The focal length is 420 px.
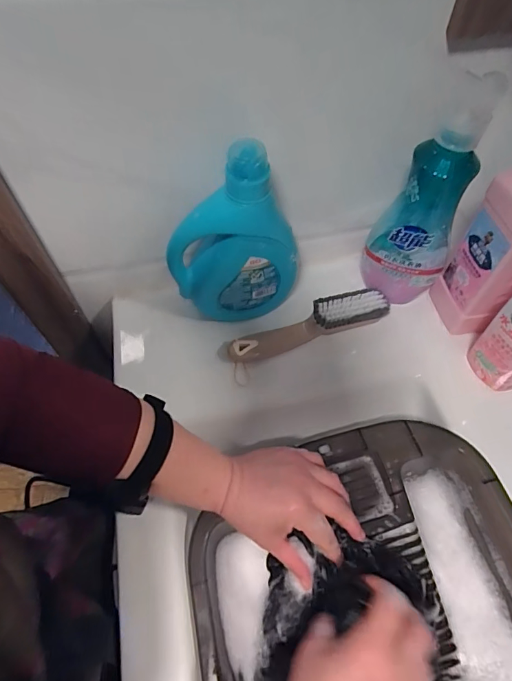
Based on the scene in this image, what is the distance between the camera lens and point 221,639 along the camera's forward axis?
40.9 cm

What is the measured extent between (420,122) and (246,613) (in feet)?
1.962

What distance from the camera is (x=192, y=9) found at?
337 millimetres

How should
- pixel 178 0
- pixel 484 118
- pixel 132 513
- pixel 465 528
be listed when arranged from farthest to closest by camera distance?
pixel 465 528
pixel 132 513
pixel 484 118
pixel 178 0

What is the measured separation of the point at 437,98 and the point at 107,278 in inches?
18.56

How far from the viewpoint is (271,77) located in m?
0.469

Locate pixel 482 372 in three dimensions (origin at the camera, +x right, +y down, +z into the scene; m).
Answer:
(0.279, 0.038, 0.504)

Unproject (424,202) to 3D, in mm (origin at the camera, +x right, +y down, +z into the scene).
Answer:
(186, -154, 441)

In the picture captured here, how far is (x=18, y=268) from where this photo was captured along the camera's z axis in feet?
1.586

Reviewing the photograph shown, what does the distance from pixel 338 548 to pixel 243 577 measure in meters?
0.104

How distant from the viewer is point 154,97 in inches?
18.43

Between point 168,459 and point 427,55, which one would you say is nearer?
point 168,459

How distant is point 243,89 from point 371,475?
47.8 cm

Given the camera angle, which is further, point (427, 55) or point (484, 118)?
point (427, 55)

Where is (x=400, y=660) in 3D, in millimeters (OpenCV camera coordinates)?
(105, 228, 314)

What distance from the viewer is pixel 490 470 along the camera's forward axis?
1.450 feet

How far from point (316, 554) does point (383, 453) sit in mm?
127

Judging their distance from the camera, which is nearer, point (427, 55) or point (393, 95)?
point (427, 55)

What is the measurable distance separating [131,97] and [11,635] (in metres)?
0.487

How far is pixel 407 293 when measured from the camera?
54.8cm

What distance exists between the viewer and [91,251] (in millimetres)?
508

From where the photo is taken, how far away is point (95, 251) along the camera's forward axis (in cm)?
50.9

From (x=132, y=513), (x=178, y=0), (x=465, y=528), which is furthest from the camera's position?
(x=465, y=528)
